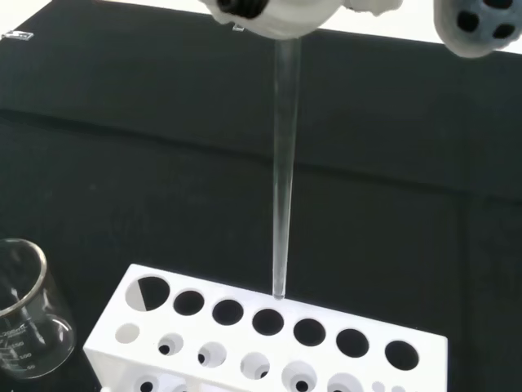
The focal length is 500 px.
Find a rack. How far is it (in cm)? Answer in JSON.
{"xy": [268, 335], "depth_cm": 34.9}
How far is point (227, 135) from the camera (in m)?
0.628
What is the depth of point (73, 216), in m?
0.530
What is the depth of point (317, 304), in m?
0.453
